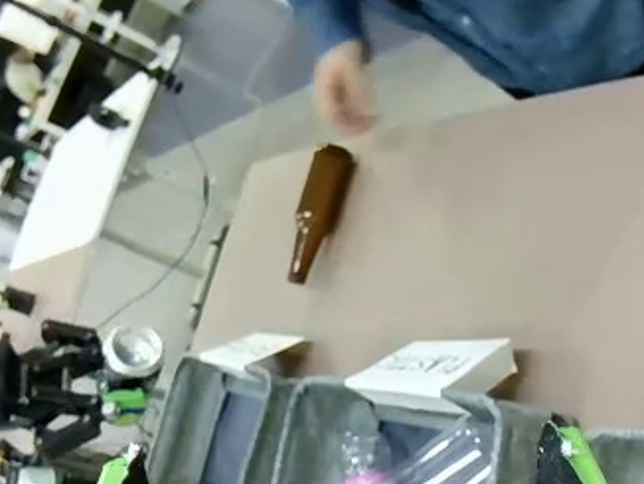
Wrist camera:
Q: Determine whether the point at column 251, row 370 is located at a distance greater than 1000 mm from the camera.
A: no
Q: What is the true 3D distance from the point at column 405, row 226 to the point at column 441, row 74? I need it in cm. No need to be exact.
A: 170
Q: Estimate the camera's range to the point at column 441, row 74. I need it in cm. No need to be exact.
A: 242
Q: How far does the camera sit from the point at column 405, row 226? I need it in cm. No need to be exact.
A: 85
